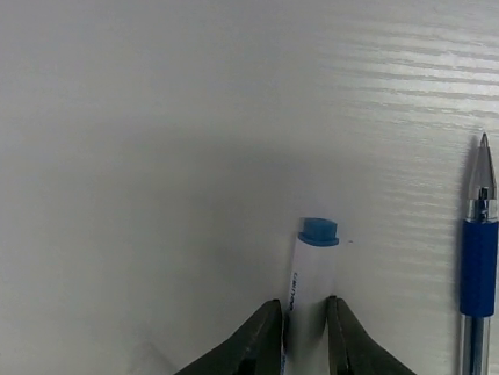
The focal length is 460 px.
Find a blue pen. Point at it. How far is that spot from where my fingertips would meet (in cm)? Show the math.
Where the fingertips would meet: at (304, 308), depth: about 14.9 cm
Blue pen: at (478, 254), depth: about 13.7 cm
Forward = object depth - fingertip depth = 13.7 - 14.9 = -1.2 cm
Right of the fingertips: about 5.3 cm
Down from the fingertips: about -1.8 cm
Distance = sqrt(forward^2 + right^2 + down^2) = sqrt((-1.2)^2 + 5.3^2 + (-1.8)^2) = 5.7 cm
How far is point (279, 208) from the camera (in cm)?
14.5
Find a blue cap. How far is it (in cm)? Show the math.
Position in the image: (319, 231)
Edges: (299, 232), (335, 232)
Span in pixels = 335 - 299 = 36 px
Actual span: about 1.1 cm
Distance from the camera = focal length * actual span / span in pixels = 460 * 1.1 / 36 = 14.1 cm
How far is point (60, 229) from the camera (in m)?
0.15
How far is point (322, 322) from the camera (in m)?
0.15
